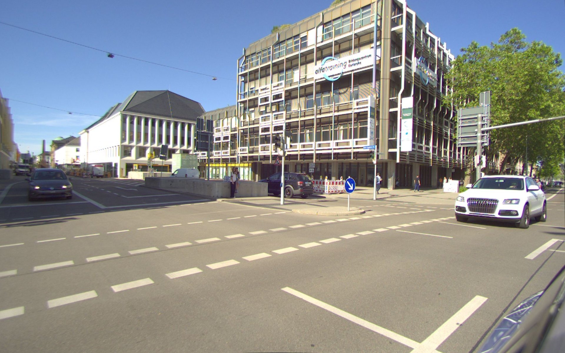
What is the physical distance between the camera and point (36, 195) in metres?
14.2

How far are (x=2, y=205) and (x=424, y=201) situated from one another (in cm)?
2256

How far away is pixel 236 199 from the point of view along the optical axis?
1522cm

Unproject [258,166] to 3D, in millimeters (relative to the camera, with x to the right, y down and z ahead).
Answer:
(-3340, -1051, 47633)

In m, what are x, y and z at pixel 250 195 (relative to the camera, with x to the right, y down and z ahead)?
(-1.67, 1.25, 17.29)

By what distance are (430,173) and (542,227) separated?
141 feet

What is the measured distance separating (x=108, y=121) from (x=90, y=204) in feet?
210

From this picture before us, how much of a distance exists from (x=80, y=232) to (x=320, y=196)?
51.8 feet

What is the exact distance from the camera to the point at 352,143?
31024 millimetres

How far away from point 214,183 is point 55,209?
692cm

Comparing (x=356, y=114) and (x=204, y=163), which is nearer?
(x=356, y=114)

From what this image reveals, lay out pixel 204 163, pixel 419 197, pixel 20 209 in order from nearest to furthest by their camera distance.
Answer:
pixel 20 209, pixel 419 197, pixel 204 163

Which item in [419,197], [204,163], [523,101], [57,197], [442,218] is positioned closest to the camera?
[442,218]

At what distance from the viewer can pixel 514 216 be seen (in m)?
8.49

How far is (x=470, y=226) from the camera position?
28.2 feet

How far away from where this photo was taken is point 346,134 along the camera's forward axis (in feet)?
113

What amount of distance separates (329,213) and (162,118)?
62.4 meters

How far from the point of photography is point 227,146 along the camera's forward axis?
53.0 m

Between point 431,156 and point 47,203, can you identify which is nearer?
point 47,203

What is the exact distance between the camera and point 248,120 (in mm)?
43150

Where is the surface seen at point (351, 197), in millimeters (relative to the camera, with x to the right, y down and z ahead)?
(5132, 1670, 20607)

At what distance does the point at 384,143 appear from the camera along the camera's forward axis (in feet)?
97.9

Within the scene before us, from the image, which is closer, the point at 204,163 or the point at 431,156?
the point at 431,156
